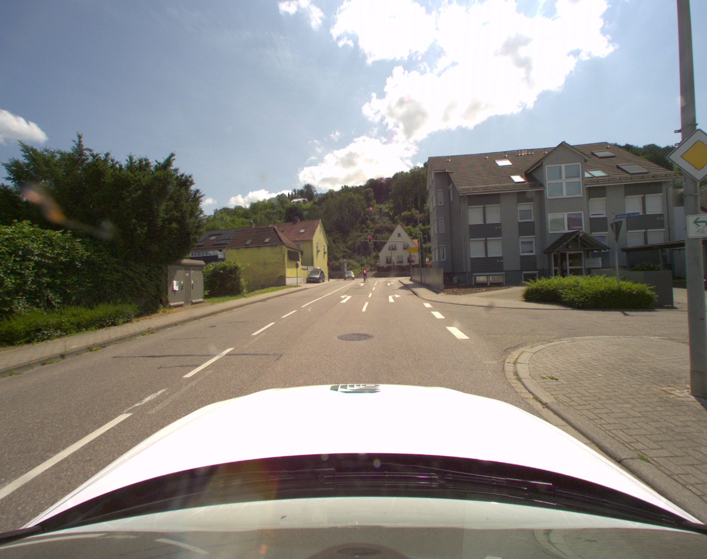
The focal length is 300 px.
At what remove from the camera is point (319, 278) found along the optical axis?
126 feet

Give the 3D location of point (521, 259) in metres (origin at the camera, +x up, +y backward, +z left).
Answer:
(1.54, -23.83, -13.18)

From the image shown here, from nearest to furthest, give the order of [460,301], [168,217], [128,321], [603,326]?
[603,326], [128,321], [168,217], [460,301]

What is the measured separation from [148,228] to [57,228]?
8.16 ft

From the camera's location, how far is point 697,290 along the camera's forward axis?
14.3 meters

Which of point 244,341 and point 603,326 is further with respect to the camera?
point 603,326

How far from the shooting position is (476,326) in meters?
8.03

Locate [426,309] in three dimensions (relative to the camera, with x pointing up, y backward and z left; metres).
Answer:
(-1.12, -11.68, -2.82)

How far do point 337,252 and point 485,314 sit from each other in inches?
2516

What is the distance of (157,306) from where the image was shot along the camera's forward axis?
1249 cm

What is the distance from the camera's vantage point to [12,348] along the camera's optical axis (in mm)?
6857

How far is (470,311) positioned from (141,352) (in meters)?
9.75

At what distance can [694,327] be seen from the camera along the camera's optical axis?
290 inches

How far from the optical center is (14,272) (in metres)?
7.25

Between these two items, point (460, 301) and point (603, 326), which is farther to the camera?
point (460, 301)

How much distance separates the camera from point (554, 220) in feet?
75.5

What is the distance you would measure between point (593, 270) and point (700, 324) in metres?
6.44

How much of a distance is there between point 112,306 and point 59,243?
2427 mm

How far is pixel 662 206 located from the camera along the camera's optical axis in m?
22.5

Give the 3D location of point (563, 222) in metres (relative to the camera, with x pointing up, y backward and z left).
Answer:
(4.29, -22.86, -15.82)

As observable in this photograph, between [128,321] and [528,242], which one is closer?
[128,321]

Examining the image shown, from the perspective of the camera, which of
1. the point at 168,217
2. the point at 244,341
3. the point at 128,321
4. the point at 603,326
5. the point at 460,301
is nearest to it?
the point at 244,341

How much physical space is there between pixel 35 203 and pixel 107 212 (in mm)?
1724
